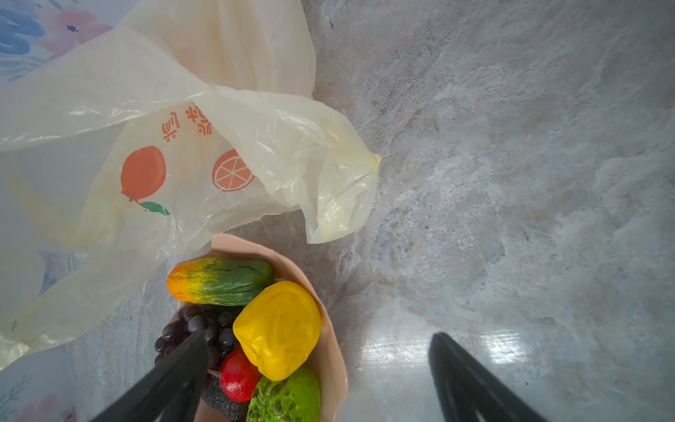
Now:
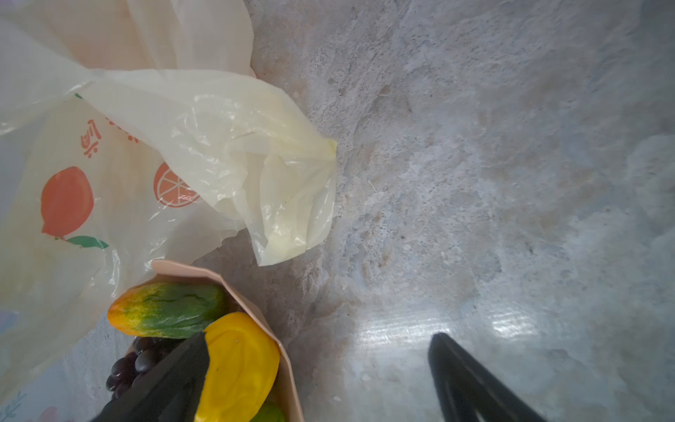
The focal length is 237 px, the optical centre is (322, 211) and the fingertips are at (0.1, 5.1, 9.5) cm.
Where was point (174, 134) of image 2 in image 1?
[257, 136]
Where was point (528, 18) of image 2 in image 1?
[527, 71]
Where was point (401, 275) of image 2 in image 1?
[423, 258]
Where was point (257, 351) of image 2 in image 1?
[308, 309]
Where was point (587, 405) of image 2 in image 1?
[571, 362]
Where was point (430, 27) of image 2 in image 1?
[455, 70]
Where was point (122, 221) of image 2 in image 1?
[184, 195]
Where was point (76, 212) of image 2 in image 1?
[150, 182]
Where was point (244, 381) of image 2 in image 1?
[300, 329]
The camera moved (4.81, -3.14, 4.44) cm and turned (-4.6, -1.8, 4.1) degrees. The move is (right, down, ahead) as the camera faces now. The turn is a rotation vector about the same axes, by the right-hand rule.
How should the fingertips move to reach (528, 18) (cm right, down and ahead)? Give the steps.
Match in image 1: (527, 71)
Lens distortion: small, but non-square pixels can throw off triangulation
Depth by eye: about 14.5 cm
Right of the camera: about 12.7 cm
Down from the camera: about -11.0 cm
Offset = (right, down, depth) - fingertips = (12.7, -11.0, 14.5) - (0.1, 5.1, 9.5) = (12.6, -16.1, 5.0) cm
Would closing now pinch that exact spot? no
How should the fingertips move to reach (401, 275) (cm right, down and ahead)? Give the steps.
Match in image 1: (423, 258)
Lens distortion: small
Corrected for the turn = (423, 258) rotated by (4.6, 1.8, -4.1) degrees = (433, 231)
Parallax in y = 231 - 275 = -44 px
Pixels from centre = 231 - 211 = 20 px
Depth = (focal length * move down - pixels from centre * move ahead) / parallax = (237 * (-3.14) - 20 * 4.44) / (-44) = (-744.18 - 88.8) / (-44) = -832.98 / (-44) = 18.9 cm
Right of the camera: about 6.3 cm
Down from the camera: about 4.8 cm
Offset = (right, down, depth) - fingertips = (6.3, 4.8, 18.9) - (0.1, 5.1, 9.5) = (6.2, -0.3, 9.4) cm
Would closing now pinch that exact spot? no
